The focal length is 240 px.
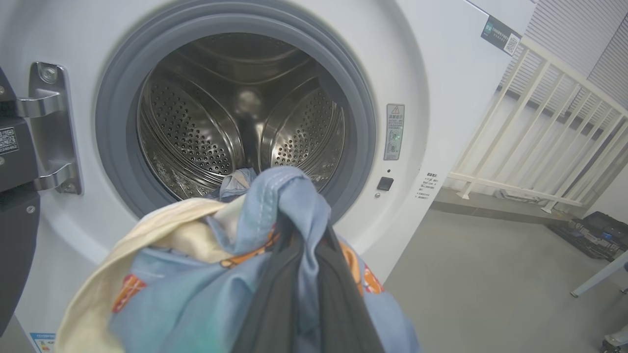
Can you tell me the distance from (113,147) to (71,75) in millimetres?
71

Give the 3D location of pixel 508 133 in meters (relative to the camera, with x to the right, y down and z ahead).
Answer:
(1.090, -0.210, 1.311)

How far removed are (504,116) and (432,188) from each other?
1291mm

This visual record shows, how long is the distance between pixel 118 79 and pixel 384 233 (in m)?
0.385

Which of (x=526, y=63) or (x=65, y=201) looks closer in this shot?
(x=65, y=201)

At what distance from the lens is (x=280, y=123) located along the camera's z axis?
0.589 meters

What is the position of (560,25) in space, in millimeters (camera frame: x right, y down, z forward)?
(1157, -684, 1046)

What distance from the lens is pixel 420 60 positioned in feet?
0.872

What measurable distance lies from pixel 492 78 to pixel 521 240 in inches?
56.67

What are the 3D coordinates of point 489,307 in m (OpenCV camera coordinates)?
(0.596, 0.465, 0.786)

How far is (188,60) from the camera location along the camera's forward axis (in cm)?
46.5

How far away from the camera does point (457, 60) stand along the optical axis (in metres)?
0.275

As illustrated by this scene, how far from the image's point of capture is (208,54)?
465mm

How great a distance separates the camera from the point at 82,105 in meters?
0.211

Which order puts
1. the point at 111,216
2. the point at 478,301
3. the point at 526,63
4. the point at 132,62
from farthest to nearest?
the point at 526,63 > the point at 478,301 > the point at 111,216 > the point at 132,62

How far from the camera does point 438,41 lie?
0.258 metres

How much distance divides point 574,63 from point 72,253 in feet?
6.311

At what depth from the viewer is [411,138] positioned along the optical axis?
328 mm

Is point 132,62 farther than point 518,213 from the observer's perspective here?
No

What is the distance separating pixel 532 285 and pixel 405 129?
1141 millimetres

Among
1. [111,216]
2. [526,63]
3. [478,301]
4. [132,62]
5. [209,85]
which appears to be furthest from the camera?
[526,63]

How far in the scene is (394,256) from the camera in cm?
42.0

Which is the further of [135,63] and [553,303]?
[553,303]
